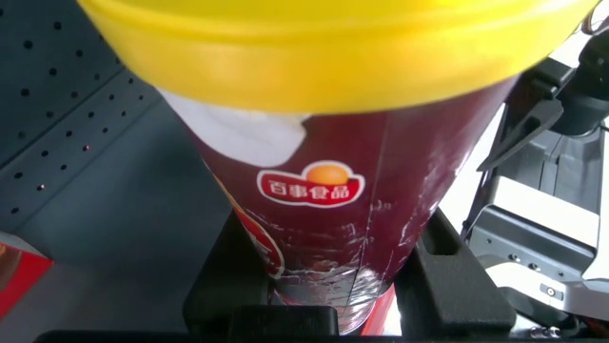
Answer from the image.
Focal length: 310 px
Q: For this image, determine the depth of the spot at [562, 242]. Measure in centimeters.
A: Seen from the camera, the spot at [562, 242] lies at a depth of 36.3cm.
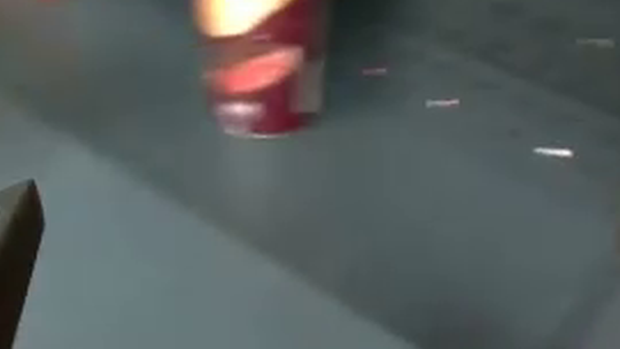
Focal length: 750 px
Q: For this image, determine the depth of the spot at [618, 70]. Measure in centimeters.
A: Seen from the camera, the spot at [618, 70] lies at a depth of 38.2cm.
